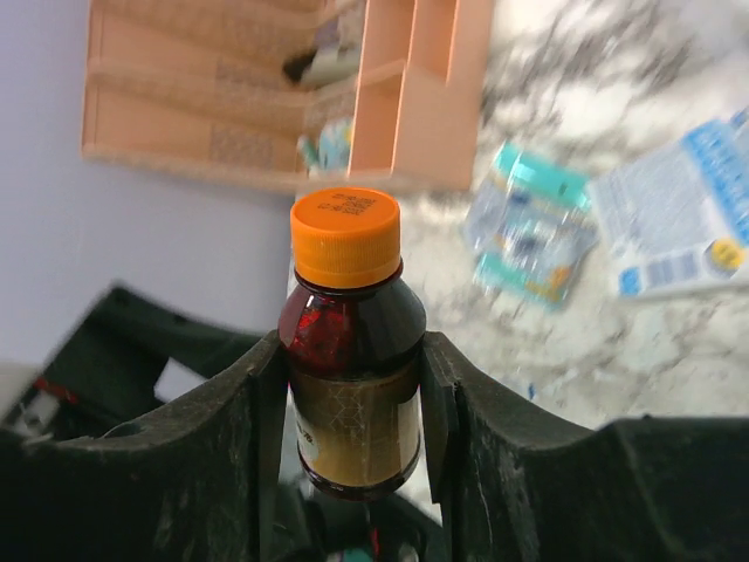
Question: Find the true width of the brown orange-capped bottle at (352, 322). I need it in m. A rough figure will do.
Answer: 0.04 m

Question: Checking: how far is the orange cap at (344, 227) from my camera right now? I need it in m. A rough figure will do.
Answer: 0.11 m

Question: Quick check: the orange cap at (344, 227) wider than 0.012 m? Yes or no?
Answer: yes

